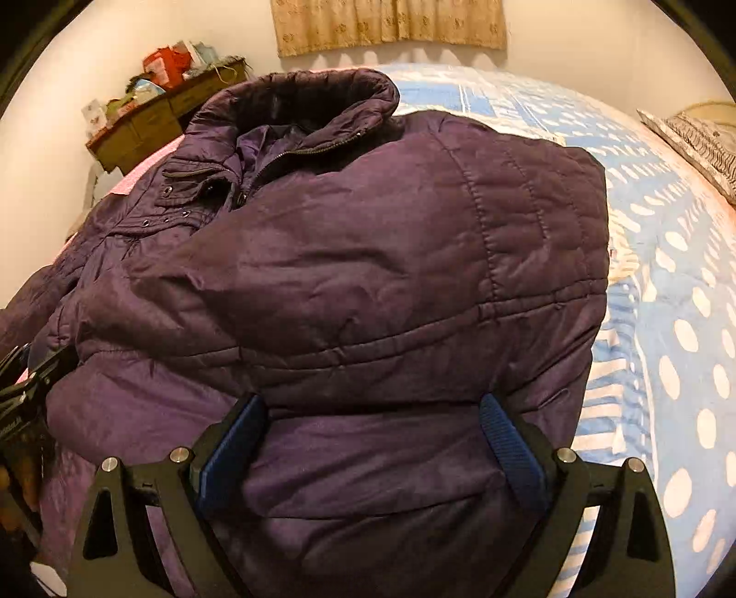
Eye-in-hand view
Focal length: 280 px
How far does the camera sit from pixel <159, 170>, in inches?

9.0in

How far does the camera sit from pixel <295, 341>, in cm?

8.9cm

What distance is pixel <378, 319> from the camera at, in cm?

8.5cm

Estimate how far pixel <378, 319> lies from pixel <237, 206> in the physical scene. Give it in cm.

15.6cm

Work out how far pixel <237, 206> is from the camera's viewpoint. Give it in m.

0.177m

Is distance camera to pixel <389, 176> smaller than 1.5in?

No

